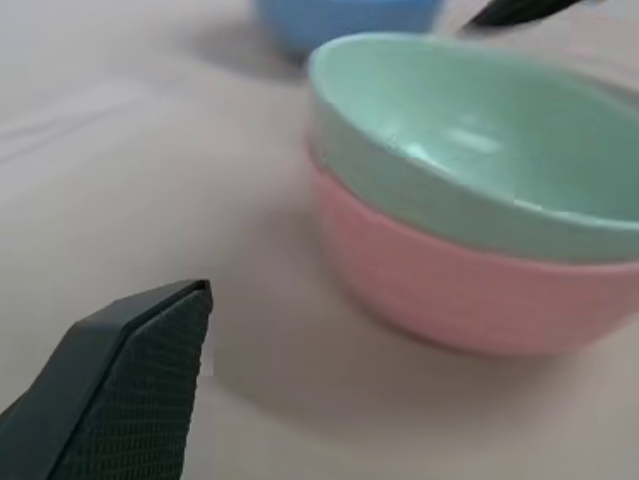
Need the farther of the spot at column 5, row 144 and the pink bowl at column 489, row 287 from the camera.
spot at column 5, row 144
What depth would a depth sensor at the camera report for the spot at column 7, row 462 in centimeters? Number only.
6.1
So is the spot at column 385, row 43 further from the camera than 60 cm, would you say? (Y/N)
N
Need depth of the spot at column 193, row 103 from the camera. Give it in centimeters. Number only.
38.0
